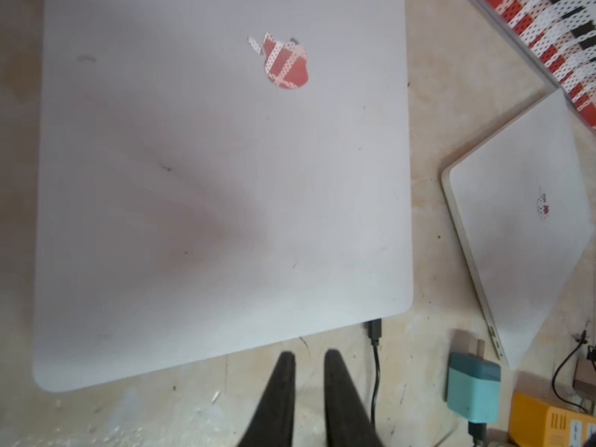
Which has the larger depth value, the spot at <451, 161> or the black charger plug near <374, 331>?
spot at <451, 161>
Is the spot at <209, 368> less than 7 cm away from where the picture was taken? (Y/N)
N
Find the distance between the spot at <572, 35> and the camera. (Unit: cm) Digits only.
36.2
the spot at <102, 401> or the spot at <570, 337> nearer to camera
spot at <102, 401>
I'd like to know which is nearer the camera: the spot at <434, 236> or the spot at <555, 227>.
spot at <434, 236>
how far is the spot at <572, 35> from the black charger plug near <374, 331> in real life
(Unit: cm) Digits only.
51.5
